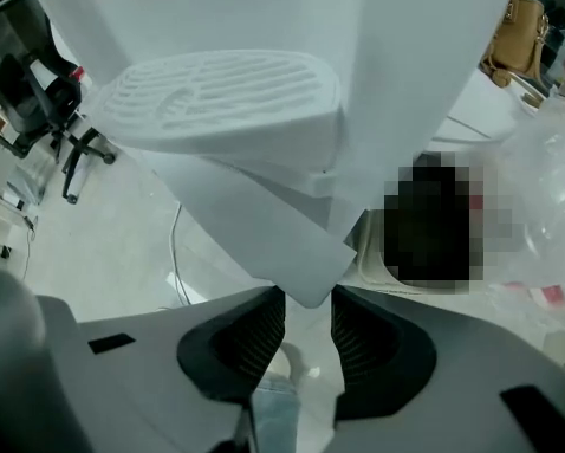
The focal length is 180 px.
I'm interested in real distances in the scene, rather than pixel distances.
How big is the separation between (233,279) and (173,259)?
0.745 feet

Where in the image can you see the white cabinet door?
(252, 214)

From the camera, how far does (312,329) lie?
1.407 ft

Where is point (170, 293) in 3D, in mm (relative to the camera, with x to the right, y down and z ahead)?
(-354, 218, 525)

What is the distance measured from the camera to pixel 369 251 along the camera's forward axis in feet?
1.00

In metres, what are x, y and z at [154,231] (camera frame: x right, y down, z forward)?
(-0.470, 0.028, 0.602)

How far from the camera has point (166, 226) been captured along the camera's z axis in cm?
59.7

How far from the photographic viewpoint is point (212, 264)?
0.53m

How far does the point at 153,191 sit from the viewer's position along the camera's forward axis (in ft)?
2.18

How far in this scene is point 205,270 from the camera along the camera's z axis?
0.53m

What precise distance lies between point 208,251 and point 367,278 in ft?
1.46

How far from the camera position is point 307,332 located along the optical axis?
0.43m

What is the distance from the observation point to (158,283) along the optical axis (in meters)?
0.54
